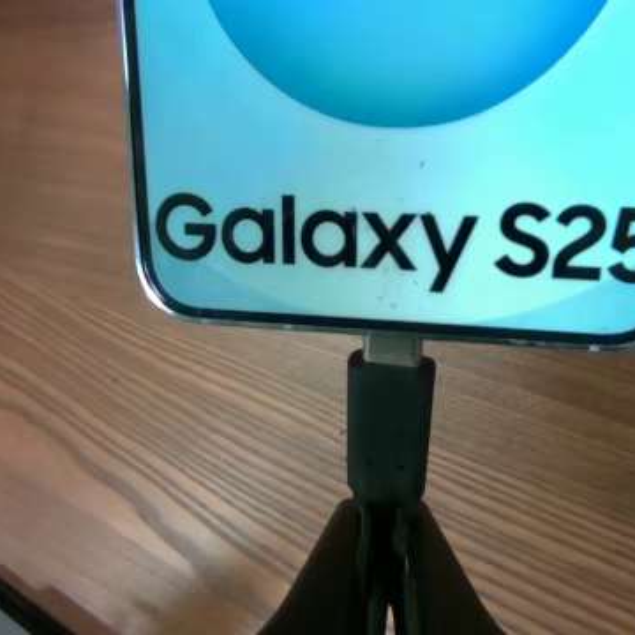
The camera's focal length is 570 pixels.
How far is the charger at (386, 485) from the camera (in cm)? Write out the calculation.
Physical span ≈ 1.2 cm
Edge pixels: (348, 485), (424, 485)
Span in the image = 424 - 348 = 76 px
Depth = focal length × physical span / span in the image = 570 × 1.2 / 76 = 9.0 cm
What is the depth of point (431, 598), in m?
0.062
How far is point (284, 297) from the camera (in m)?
0.077
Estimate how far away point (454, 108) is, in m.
0.070
